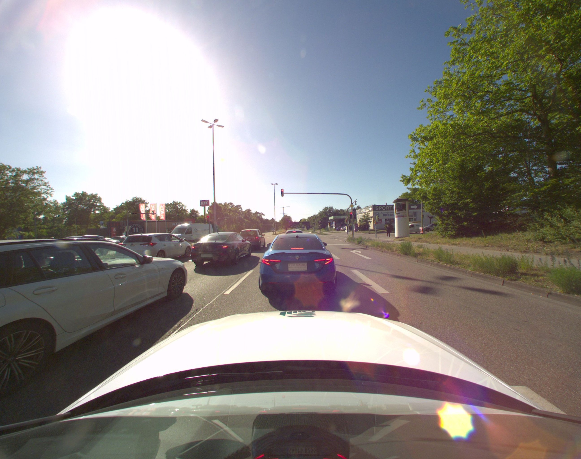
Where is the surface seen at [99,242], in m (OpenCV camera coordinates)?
(-2.99, 0.21, 3.32)

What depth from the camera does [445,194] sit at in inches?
612

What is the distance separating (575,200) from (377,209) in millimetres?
47129

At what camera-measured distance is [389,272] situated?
296 inches

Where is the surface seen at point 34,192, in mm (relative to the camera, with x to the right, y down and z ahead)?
(-25609, -3460, 21420)

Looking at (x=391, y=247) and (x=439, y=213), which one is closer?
(x=391, y=247)

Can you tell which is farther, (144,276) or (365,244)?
(365,244)

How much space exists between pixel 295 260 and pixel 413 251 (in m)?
8.18

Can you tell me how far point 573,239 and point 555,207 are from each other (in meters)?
1.81

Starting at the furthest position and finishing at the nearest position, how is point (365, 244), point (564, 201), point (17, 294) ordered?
point (365, 244) > point (564, 201) > point (17, 294)

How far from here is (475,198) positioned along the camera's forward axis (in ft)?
42.8

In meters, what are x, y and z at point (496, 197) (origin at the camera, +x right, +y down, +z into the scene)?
(11.87, -1.79, 12.77)

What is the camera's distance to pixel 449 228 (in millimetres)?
16479

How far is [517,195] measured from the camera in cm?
1092

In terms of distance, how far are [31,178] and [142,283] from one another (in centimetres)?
2998

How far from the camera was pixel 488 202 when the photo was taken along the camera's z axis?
44.0ft

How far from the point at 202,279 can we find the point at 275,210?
55.3 metres

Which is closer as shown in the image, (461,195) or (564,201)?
(564,201)

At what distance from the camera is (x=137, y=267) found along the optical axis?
3.79 m

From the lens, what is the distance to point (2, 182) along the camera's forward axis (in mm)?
19083

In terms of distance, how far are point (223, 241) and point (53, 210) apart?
25.6 meters

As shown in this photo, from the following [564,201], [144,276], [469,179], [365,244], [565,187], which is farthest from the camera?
[365,244]

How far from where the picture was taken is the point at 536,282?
17.1 ft
